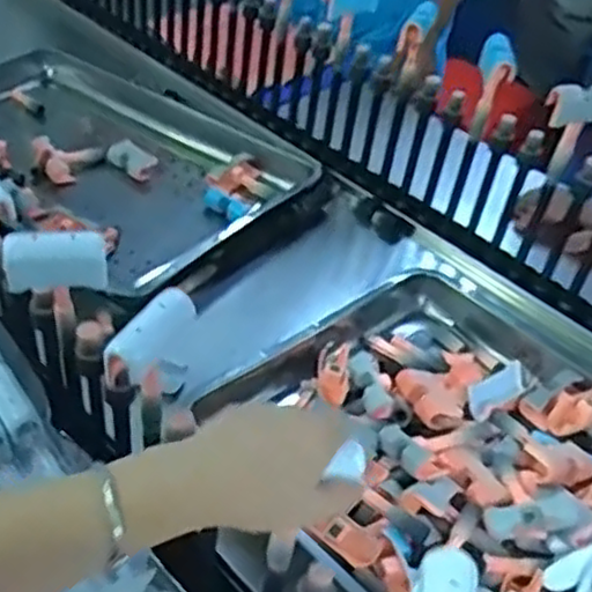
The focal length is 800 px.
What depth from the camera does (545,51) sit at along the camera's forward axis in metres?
2.238

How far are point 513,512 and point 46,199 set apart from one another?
2.410ft

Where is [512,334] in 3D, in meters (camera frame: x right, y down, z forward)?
(0.249, 0.049, 0.963)

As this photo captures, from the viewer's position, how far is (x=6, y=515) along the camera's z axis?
330 mm

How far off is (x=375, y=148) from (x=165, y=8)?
447mm

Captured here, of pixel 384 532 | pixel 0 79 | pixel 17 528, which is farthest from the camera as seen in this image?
pixel 0 79

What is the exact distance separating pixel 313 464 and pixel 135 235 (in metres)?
0.686

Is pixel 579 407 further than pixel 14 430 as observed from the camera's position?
Yes

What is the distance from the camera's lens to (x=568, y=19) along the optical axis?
2.147m

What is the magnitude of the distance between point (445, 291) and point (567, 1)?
1.426 metres

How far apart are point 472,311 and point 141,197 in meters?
0.481

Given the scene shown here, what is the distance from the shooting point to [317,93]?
118.9 centimetres

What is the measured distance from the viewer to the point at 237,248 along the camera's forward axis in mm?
1015

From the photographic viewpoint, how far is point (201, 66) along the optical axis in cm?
132.9

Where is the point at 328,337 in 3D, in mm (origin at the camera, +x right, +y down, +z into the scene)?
(34, 48, 898)

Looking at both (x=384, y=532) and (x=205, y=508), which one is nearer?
(x=205, y=508)

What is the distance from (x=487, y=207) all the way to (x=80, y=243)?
60.8 cm

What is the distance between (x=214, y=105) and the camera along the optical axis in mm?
1350

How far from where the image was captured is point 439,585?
0.408 meters

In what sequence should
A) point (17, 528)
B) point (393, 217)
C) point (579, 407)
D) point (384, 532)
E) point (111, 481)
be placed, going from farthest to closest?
point (393, 217)
point (579, 407)
point (384, 532)
point (111, 481)
point (17, 528)

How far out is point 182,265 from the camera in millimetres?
959

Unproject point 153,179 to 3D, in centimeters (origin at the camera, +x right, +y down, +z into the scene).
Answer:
(-20.8, -16.4, 115.0)
